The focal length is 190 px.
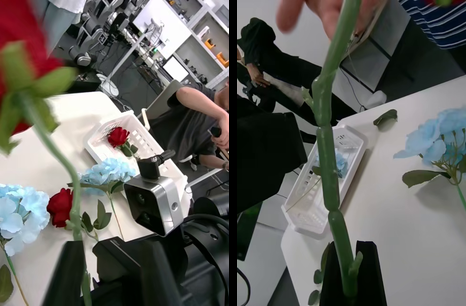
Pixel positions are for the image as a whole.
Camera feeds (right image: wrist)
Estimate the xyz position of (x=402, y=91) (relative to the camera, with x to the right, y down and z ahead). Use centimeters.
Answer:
(61.8, -72.5, 217.0)

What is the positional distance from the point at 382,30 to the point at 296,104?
182.4 cm

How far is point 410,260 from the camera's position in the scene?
1.121 feet

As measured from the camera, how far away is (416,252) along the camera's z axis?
1.115 ft

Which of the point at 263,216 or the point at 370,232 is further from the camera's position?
the point at 263,216

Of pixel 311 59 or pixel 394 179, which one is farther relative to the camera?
pixel 311 59

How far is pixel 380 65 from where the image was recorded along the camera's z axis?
2.663 m

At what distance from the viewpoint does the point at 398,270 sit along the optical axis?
0.351 m

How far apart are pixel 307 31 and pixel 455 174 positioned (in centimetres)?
253.4

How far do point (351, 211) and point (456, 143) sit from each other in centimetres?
37.9

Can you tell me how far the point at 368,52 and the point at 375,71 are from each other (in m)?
0.262

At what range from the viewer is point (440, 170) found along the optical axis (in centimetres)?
37.4

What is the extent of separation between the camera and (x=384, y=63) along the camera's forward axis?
268.5cm

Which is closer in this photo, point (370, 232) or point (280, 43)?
point (370, 232)

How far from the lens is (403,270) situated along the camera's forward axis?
0.343m

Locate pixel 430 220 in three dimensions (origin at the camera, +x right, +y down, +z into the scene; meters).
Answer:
(0.153, 0.124, 0.347)

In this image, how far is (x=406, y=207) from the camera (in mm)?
407
